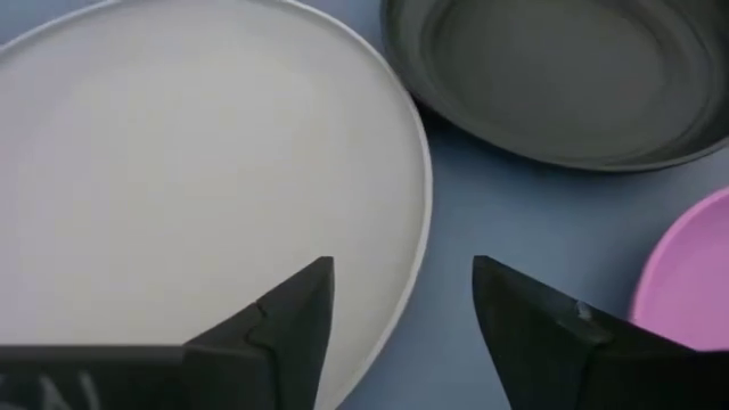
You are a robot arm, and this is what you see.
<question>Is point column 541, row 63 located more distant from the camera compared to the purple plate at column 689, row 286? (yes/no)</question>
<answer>Yes.</answer>
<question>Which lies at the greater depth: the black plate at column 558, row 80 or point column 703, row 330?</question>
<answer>The black plate at column 558, row 80.</answer>
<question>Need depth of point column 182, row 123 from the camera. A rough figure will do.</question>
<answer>184 millimetres.</answer>
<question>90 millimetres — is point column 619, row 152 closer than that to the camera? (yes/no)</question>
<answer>No.</answer>
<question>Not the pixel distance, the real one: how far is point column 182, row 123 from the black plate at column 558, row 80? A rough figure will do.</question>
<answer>198 millimetres.</answer>
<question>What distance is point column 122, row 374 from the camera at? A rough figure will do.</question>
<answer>35 millimetres.</answer>
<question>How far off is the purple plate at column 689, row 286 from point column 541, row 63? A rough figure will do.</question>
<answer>128 millimetres.</answer>
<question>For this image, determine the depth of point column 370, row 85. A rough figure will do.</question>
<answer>182 millimetres.</answer>
